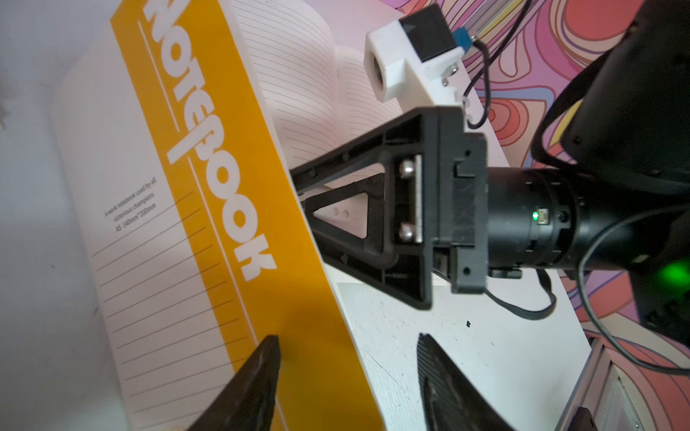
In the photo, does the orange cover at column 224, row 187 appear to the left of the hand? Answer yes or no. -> yes
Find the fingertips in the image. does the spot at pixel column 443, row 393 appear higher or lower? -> lower
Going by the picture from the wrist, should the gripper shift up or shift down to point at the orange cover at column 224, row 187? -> up
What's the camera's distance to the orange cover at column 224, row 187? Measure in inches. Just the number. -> 4.0
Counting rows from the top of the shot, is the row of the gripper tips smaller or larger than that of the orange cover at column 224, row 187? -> larger
